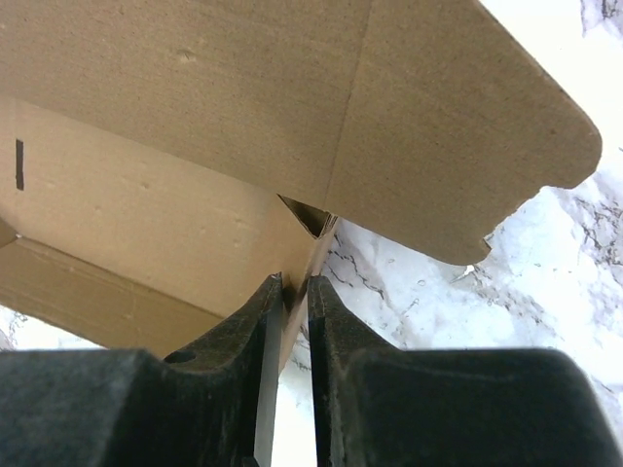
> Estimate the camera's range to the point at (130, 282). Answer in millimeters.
It's about 218 mm away.
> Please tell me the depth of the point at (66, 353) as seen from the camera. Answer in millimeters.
About 35 mm.
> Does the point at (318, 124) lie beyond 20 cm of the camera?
No
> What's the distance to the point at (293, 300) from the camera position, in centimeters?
About 14.4 cm.
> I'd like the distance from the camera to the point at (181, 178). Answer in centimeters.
It's 19.1 cm away.
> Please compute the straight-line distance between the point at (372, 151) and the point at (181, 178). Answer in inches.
Straight line: 4.9 in.
